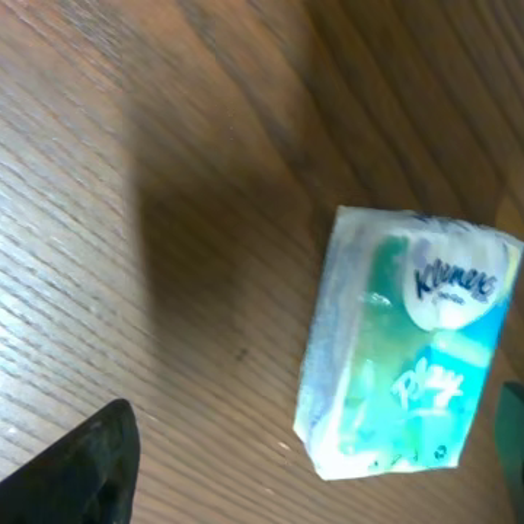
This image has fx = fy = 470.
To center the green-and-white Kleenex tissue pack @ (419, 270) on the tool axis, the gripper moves 1.1 in right and 0.9 in up.
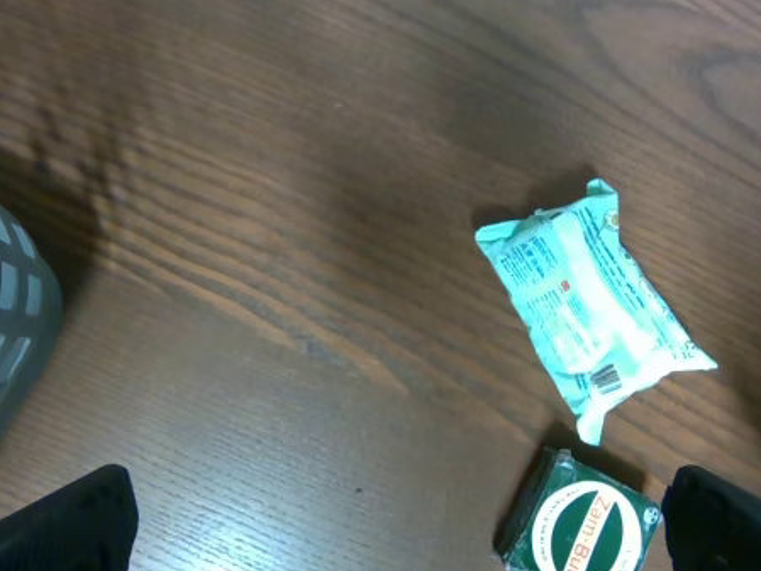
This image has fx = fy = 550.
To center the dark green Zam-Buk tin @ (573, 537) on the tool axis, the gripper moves 3.4 in right and 5.8 in down.
